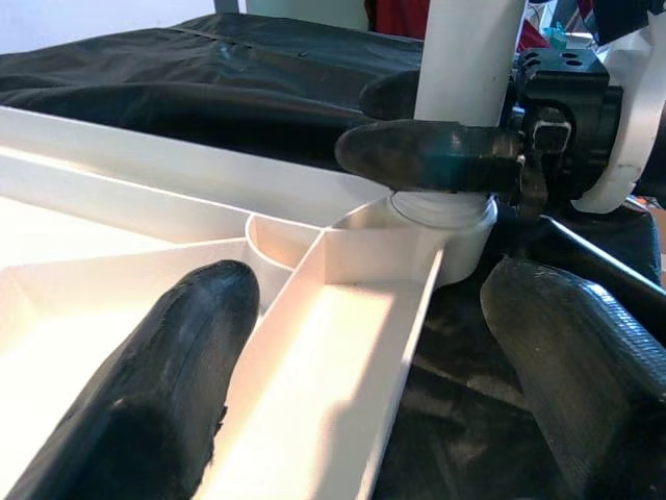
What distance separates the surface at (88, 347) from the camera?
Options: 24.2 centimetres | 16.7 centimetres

16.7 centimetres

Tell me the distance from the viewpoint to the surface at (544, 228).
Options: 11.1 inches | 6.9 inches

6.9 inches

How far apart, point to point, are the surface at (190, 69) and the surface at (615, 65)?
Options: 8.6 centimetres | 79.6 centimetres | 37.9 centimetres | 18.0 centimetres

37.9 centimetres

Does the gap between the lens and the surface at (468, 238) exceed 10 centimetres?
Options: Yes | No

Yes

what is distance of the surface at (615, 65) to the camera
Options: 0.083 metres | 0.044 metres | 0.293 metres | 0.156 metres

0.156 metres

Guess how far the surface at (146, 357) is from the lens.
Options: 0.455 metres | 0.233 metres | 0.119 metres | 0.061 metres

0.061 metres

